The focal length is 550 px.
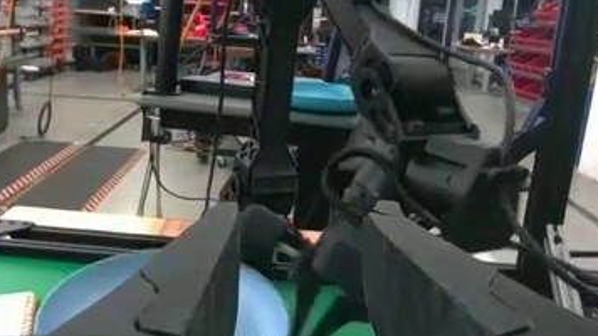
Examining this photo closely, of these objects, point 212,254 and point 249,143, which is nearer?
point 212,254

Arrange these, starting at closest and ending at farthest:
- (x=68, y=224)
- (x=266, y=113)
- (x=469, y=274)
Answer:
(x=469, y=274) → (x=266, y=113) → (x=68, y=224)

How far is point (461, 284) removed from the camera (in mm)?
74

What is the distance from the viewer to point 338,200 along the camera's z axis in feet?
1.443

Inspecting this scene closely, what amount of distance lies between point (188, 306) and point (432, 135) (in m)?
0.379

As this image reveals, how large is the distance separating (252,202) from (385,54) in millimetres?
314

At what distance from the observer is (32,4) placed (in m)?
5.211

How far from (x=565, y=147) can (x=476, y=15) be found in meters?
5.312

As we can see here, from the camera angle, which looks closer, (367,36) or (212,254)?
(212,254)

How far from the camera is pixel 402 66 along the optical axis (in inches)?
16.57

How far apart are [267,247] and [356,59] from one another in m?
0.324

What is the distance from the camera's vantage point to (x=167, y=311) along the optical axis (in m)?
0.064

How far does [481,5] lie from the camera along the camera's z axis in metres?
5.551

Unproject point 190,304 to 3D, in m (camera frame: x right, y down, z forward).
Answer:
(-0.013, 0.016, 0.065)

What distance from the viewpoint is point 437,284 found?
0.073 metres

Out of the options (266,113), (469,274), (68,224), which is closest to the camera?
(469,274)

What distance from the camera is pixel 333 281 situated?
40.7 cm

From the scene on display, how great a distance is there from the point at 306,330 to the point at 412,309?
0.389 m

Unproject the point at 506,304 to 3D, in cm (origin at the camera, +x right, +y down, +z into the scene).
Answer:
(2.5, 1.6, 6.8)

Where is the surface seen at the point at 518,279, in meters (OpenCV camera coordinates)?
(0.298, 0.152, 0.785)

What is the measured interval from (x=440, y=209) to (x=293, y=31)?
311mm

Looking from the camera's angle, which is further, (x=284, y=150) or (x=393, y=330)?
(x=284, y=150)

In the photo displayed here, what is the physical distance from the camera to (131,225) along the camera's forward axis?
2.843 feet
